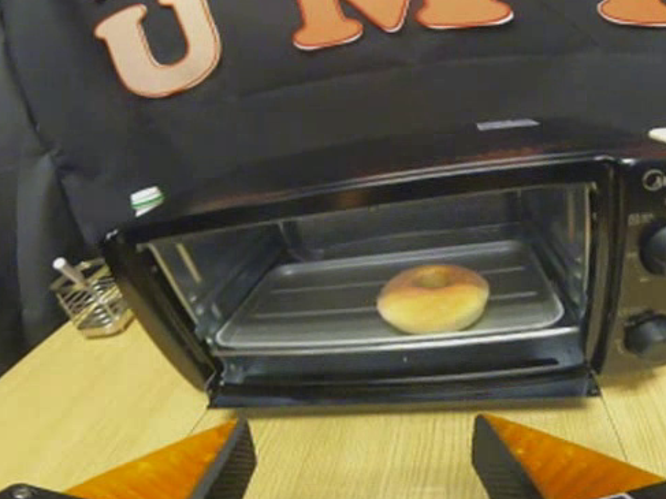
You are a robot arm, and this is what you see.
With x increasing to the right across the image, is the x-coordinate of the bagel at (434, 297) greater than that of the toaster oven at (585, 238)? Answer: no
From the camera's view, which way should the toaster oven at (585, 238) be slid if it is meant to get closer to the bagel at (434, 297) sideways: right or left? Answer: left
